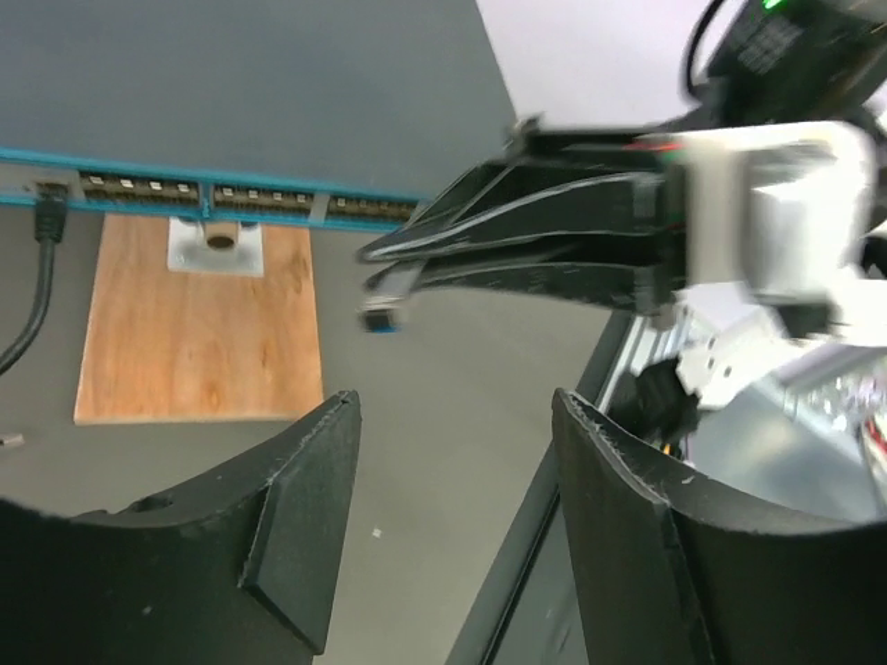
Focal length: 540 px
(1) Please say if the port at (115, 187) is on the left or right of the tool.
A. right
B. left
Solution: B
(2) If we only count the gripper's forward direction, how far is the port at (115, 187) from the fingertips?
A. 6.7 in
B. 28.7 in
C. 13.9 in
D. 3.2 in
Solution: A
